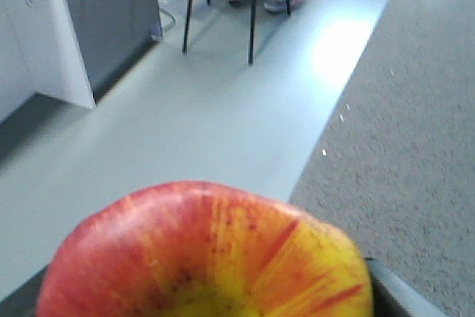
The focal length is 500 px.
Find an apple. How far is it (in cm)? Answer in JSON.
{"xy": [201, 305], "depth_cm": 9.1}
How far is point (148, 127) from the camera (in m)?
2.118
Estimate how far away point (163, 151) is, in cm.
200.3
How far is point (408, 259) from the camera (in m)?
0.617
